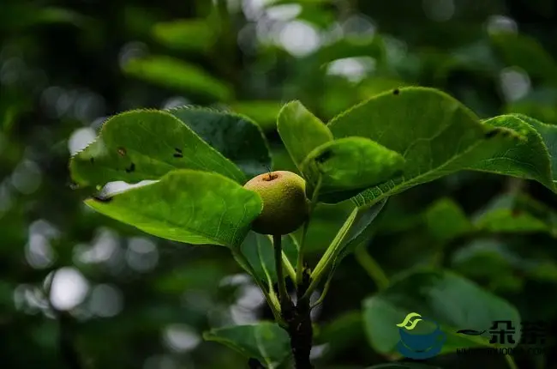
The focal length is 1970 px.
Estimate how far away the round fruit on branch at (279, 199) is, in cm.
86.9
